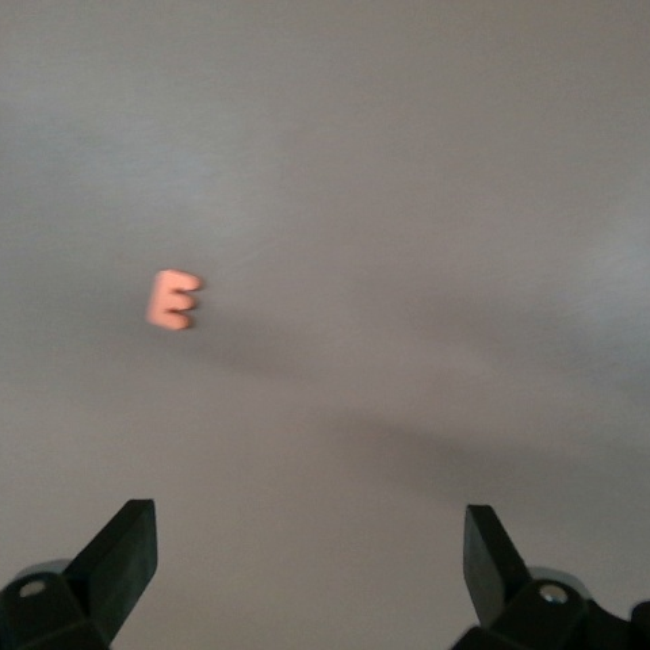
remaining stroke from the gripper tips to the orange letter ... 14.3 cm
the orange letter horizontal side vs hand ... left
Cam view up-or-down from the gripper's centerline for the orange letter ... up
